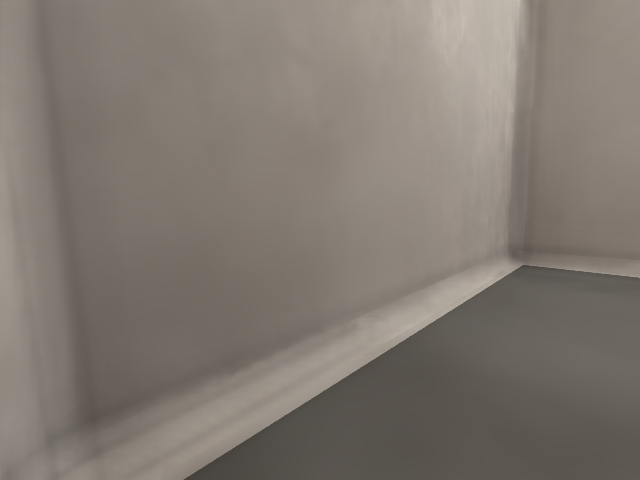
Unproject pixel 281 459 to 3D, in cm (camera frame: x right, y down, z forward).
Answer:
(-1.9, 10.8, 14.0)

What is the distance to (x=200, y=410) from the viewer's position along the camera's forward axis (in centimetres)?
15.8

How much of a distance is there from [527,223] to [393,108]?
46.5 cm

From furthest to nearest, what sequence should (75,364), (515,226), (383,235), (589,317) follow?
(515,226), (589,317), (383,235), (75,364)

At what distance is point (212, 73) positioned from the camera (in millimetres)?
156

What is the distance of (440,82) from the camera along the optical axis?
0.337 meters

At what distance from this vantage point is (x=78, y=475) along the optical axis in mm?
121

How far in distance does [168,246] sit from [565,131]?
67.2 cm

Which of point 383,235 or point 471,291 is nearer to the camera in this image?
point 383,235

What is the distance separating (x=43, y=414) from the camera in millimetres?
116

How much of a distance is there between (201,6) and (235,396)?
0.218m

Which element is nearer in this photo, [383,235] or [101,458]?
[101,458]

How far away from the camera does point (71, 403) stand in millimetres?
123

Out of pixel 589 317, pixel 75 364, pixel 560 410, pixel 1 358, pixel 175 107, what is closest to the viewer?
pixel 1 358

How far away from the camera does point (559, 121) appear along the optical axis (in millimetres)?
522

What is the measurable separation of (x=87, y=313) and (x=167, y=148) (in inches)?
3.34

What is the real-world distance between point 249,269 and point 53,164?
0.338 feet

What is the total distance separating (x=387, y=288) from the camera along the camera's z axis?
0.290 metres

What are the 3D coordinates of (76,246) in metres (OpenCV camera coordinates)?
(-0.104, 0.003, 0.122)

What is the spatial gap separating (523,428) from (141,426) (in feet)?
0.657

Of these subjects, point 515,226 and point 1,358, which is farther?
point 515,226

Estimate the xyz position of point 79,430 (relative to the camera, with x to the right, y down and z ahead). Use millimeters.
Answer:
(-106, 84, 126)

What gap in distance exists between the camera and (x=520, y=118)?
555mm
